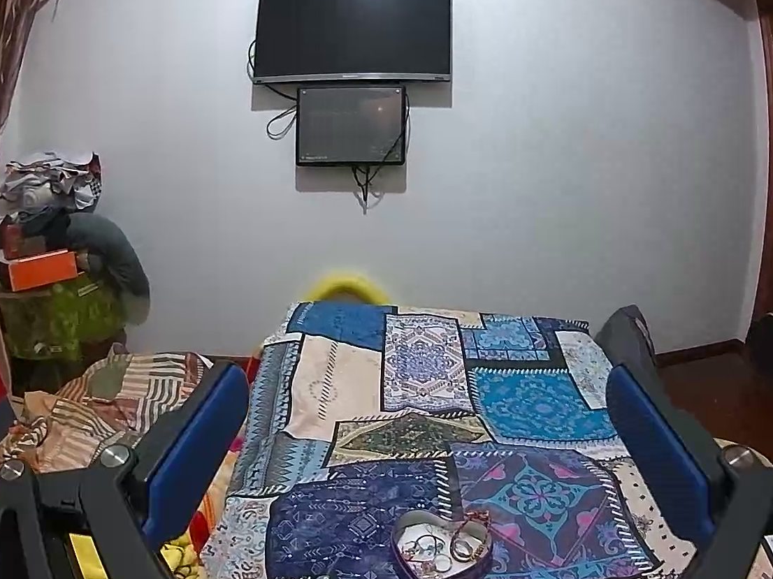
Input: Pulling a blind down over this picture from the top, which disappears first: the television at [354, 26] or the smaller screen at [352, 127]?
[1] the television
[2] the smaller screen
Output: 1
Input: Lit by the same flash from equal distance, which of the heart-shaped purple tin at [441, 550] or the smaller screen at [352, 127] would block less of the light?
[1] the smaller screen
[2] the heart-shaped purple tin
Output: 2
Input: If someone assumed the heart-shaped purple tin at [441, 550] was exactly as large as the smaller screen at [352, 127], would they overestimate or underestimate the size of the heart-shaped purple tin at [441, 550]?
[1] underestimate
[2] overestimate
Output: 2
